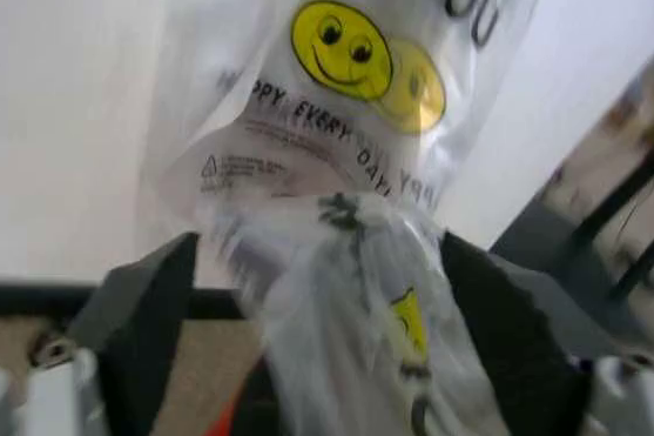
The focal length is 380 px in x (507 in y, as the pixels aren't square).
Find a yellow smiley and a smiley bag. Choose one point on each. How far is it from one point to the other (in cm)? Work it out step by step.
Yellow smiley: at (341, 48), depth ≈ 35.5 cm
Smiley bag: at (343, 80), depth ≈ 37.3 cm
Difference in the image plane ≈ 1.7 cm
Depth difference = 37.3 - 35.5 = 1.8 cm
Straight-line distance = √(difference in the image plane² + depth difference²) = √(1.7² + 1.8²) = 2.5 cm
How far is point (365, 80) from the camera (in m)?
0.374
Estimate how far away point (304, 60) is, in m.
0.354
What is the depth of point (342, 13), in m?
0.338
